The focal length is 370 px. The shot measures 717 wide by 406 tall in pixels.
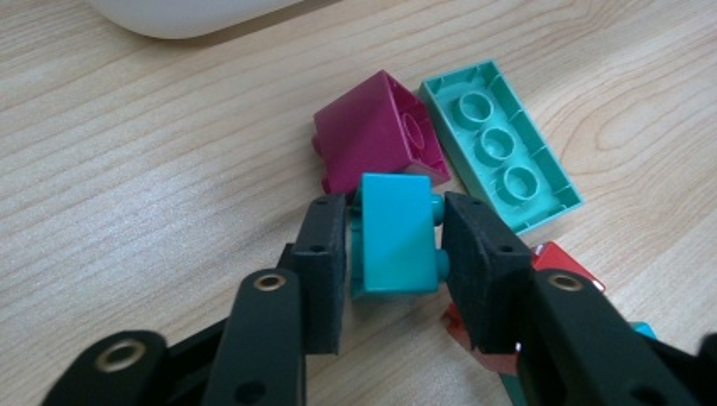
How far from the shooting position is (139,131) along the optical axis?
4.98 inches

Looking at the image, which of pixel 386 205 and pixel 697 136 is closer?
pixel 386 205

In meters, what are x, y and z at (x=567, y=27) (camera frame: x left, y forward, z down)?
(-0.098, 0.171, -0.082)

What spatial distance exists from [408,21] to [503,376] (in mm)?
143

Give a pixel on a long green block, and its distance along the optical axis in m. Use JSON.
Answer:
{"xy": [498, 144], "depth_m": 0.135}

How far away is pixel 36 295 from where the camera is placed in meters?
0.107

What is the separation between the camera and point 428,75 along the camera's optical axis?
151 millimetres

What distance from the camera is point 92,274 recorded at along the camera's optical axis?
110 mm

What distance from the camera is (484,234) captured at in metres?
0.077

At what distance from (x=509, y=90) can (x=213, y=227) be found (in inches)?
4.57

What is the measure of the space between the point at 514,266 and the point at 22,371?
0.428ft

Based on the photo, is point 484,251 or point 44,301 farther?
point 44,301

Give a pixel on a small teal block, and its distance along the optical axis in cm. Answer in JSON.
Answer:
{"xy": [393, 235], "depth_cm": 8.7}

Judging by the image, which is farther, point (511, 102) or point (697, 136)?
point (697, 136)

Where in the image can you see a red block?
(562,261)

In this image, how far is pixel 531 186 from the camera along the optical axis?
5.06 inches

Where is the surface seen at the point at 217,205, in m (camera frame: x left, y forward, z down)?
(0.047, 0.122, 0.001)

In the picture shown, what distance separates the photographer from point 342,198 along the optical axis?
96 millimetres

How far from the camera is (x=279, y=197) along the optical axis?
12.6cm

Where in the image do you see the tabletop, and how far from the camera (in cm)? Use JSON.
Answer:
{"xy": [134, 170], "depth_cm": 12.2}

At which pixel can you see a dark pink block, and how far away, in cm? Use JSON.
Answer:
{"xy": [372, 134], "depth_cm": 10.9}

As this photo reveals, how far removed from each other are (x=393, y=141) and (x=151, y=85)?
9.5 centimetres
